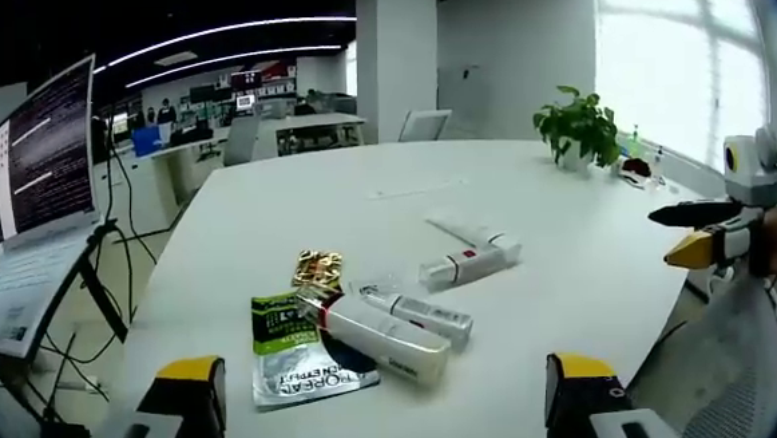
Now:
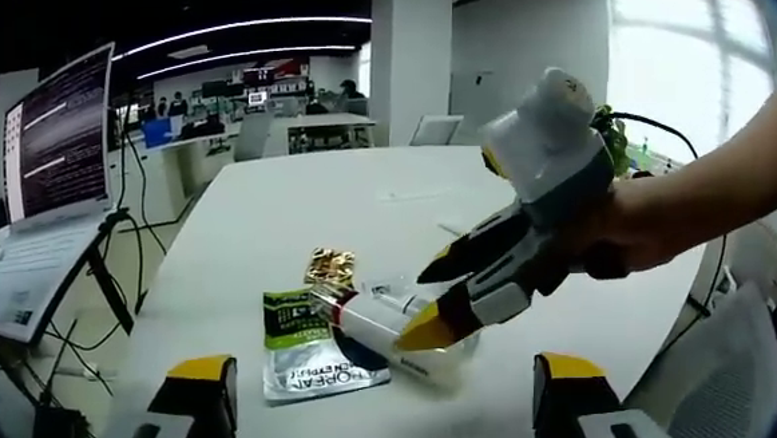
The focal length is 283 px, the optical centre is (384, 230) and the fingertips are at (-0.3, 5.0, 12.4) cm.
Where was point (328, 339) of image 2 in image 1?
[316, 342]
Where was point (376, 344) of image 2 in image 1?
[363, 346]
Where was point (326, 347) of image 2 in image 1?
[314, 350]
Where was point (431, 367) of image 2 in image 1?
[420, 368]
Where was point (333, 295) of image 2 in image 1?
[319, 297]
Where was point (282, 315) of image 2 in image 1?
[270, 319]
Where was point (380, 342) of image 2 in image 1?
[367, 343]
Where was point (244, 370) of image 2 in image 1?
[233, 374]
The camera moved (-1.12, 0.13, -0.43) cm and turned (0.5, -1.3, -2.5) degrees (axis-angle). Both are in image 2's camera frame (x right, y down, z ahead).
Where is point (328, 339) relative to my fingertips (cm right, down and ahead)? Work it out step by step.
Match in image 1: (316, 342)
Lens distortion: too large to triangulate
Estimated depth ≈ 27.8 cm
Right of the camera ≈ -5.9 cm
Down from the camera ≈ 11.4 cm
From the fingertips = (right, down, depth) − fingertips = (-5.9, 11.4, 27.8) − (-0.3, 5.0, 12.4) = (-5.6, 6.4, 15.4) cm
Between the fingers? no
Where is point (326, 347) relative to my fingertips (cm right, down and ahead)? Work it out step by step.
Match in image 1: (314, 350)
Lens distortion: too large to triangulate
Estimated depth ≈ 26.8 cm
Right of the camera ≈ -5.9 cm
Down from the camera ≈ 11.9 cm
From the fingertips = (right, down, depth) − fingertips = (-5.9, 11.9, 26.8) − (-0.3, 5.0, 12.4) = (-5.6, 6.9, 14.4) cm
Between the fingers? no
